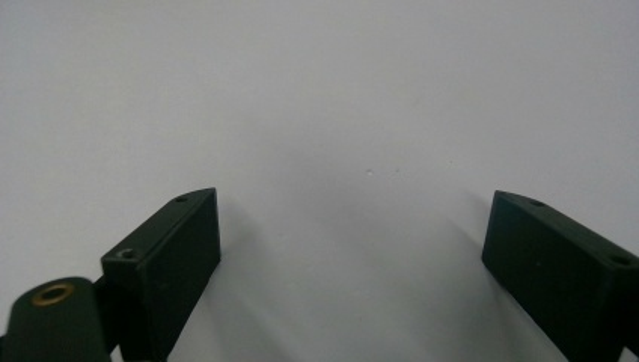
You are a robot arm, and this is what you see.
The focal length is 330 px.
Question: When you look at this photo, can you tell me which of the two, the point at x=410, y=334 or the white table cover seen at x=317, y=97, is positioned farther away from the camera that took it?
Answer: the white table cover seen at x=317, y=97

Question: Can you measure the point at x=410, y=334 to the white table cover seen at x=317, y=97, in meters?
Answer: about 0.091 m

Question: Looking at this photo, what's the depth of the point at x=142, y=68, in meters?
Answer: about 0.139 m

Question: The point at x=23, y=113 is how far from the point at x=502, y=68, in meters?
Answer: about 0.197 m

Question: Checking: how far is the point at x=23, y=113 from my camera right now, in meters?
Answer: about 0.129 m

